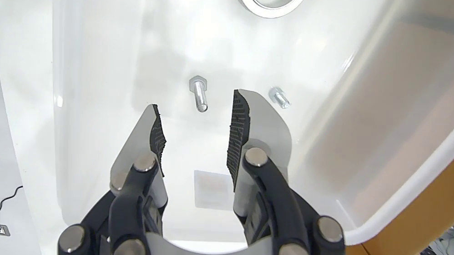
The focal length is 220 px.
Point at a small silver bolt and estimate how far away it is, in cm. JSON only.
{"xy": [198, 93], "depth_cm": 17.3}
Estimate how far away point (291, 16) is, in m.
0.159
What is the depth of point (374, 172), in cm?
15.1
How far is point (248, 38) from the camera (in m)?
0.165
